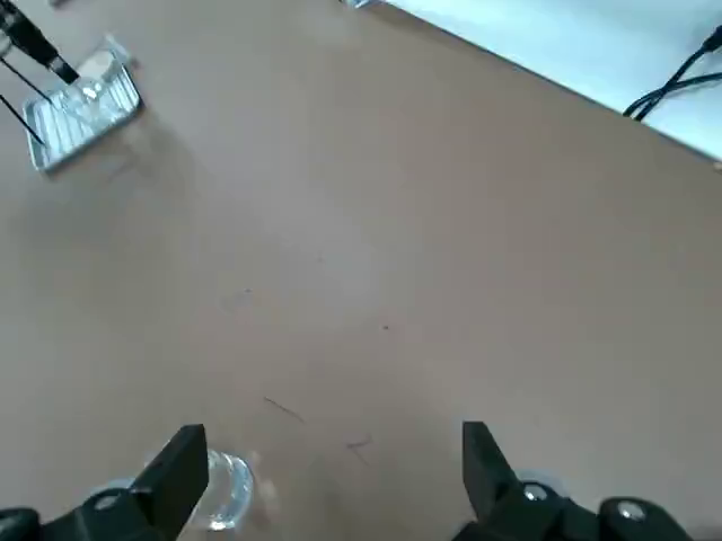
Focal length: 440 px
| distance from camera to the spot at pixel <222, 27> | 0.752 meters |
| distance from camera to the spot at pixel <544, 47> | 0.499 meters |
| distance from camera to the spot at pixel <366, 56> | 0.585 meters |
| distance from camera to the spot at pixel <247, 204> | 0.515 meters |
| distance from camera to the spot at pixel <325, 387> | 0.374 meters |
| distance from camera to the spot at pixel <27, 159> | 0.735 meters |
